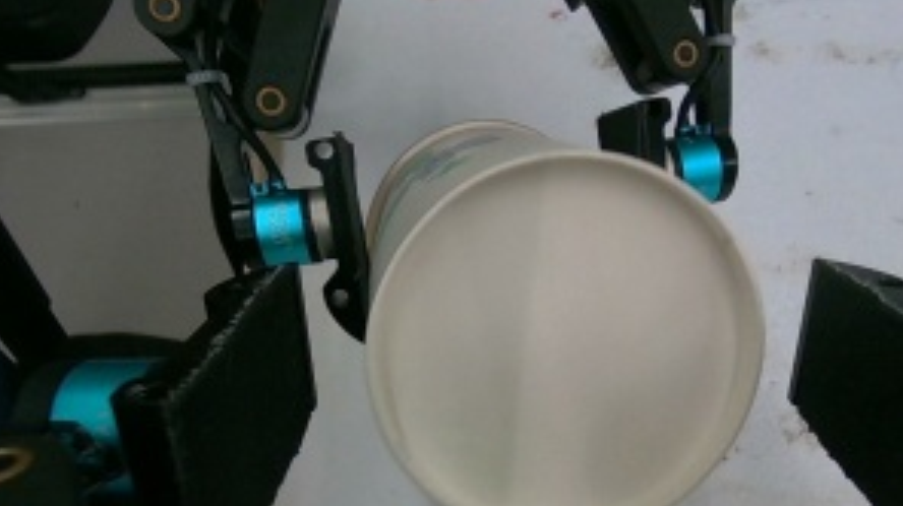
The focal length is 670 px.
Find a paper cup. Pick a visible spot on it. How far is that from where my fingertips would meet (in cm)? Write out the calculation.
Where the fingertips would meet: pixel (553, 376), depth ≈ 11.2 cm
Paper cup: pixel (565, 330), depth ≈ 9.6 cm
Forward = object depth - fingertip depth = 9.6 - 11.2 = -1.6 cm
Right of the fingertips ≈ 0.1 cm
Down from the fingertips ≈ -0.7 cm
Total distance = sqrt(forward^2 + right^2 + down^2) = sqrt((-1.6)^2 + 0.1^2 + (-0.7)^2) = 1.7 cm
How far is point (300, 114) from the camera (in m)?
0.119
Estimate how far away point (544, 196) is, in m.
0.088
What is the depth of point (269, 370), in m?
0.090
